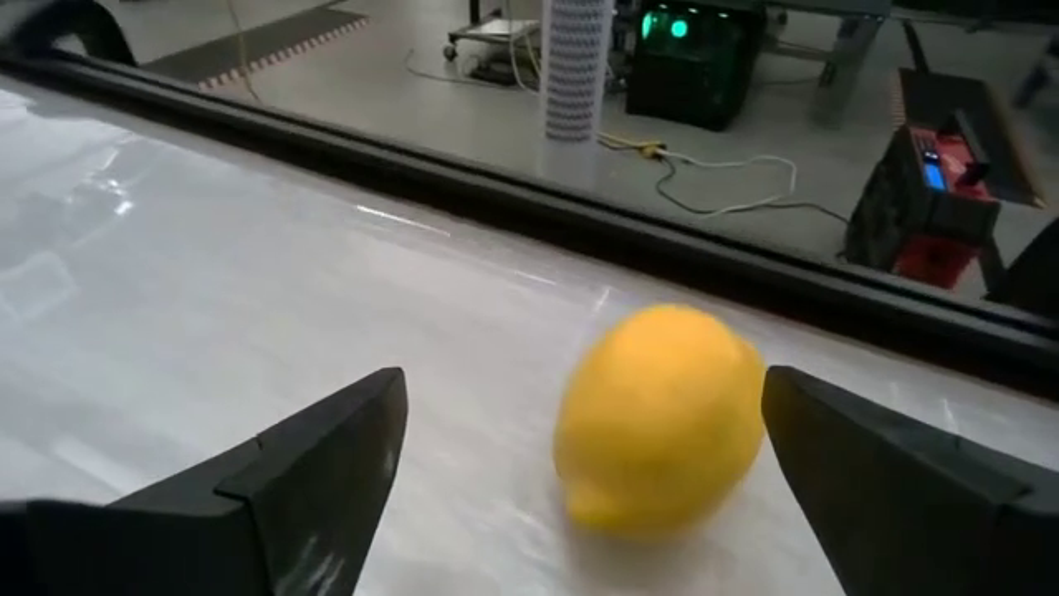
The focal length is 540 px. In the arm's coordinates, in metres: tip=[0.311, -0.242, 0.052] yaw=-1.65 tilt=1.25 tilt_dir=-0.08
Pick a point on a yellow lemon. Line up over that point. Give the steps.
Yellow lemon: at (664, 413)
Spot straight below the gripper: (579, 485)
Error right in the image ≈ 0.019 m
Error up in the image ≈ 0.009 m
Image right, in the arm's axes = (cos(yaw), sin(yaw)) = (cos(-1.65), sin(-1.65)) = (-0.079, -0.997)
Image up, in the arm's axes = (-sin(yaw), cos(yaw)) = (0.997, -0.079)
Move = error right × image right + error up × image up = 0.019 × (-0.079, -0.997) + 0.009 × (0.997, -0.079) = (0.007, -0.020) m
Goal = tip + move = (0.311, -0.242) + (0.007, -0.020) = (0.318, -0.262) m
Distance to move = √(0.007² + (-0.020)²) = 0.021 m
Lined up before the move (within 0.02 m)? 0.021 ≥ 0.02, so no
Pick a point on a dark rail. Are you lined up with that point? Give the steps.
Dark rail: at (495, 182)
Spot straight below the gripper: (579, 485)
Error right in the image ≈ -0.031 m
Error up in the image ≈ 0.160 m
Image right, in the arm's axes = (cos(yaw), sin(yaw)) = (cos(-1.65), sin(-1.65)) = (-0.079, -0.997)
Image up, in the arm's axes = (-sin(yaw), cos(yaw)) = (0.997, -0.079)
Move = error right × image right + error up × image up = -0.031 × (-0.079, -0.997) + 0.160 × (0.997, -0.079) = (0.162, 0.018) m
Goal = tip + move = (0.311, -0.242) + (0.162, 0.018) = (0.473, -0.224) m
Distance to move = √(0.162² + 0.018²) = 0.163 m
Lined up (within 0.02 m)? 0.163 ≥ 0.02, so no
